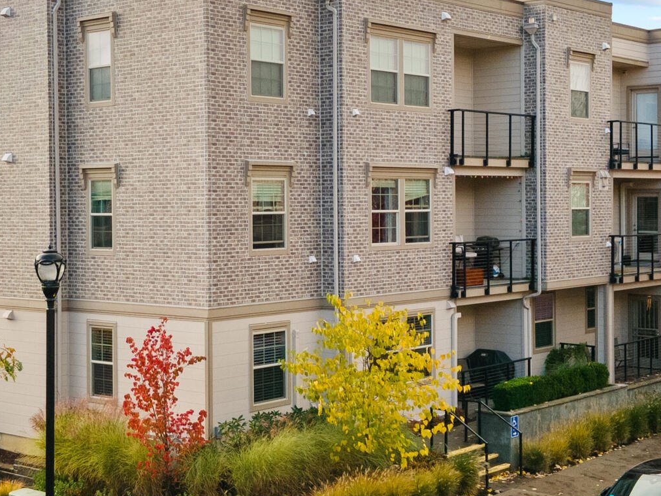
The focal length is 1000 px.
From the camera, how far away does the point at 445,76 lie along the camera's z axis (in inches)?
954

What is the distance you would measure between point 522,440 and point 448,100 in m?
8.23

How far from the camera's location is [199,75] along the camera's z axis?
19.8 m

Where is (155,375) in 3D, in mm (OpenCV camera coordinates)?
(-3171, 2296, 18080)

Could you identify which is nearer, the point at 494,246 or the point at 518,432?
the point at 518,432

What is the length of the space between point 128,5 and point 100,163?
342 centimetres

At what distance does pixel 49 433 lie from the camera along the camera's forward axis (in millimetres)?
14259

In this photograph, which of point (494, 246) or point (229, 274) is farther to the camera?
point (494, 246)

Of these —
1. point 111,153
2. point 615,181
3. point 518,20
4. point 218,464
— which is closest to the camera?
point 218,464

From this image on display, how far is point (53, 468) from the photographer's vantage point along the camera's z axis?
50.0ft

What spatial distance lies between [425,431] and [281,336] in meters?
4.70

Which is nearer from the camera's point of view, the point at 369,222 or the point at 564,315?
the point at 369,222

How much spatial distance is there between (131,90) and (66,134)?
211cm

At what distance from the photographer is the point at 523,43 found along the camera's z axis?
2641 centimetres

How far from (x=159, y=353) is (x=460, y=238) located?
400 inches

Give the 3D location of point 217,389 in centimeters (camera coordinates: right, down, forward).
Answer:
(-224, 279, 1991)

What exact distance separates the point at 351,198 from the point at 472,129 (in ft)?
19.0

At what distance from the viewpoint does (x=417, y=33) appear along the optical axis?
77.0 ft

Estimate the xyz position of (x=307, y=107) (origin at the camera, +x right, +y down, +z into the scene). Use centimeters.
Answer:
(-50, -309, 2187)

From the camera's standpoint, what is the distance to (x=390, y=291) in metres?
23.1

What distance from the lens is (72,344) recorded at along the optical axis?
21800 millimetres

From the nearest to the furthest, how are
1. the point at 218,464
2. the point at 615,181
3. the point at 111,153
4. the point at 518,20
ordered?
the point at 218,464 < the point at 111,153 < the point at 518,20 < the point at 615,181

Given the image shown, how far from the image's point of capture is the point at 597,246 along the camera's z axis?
2881 cm
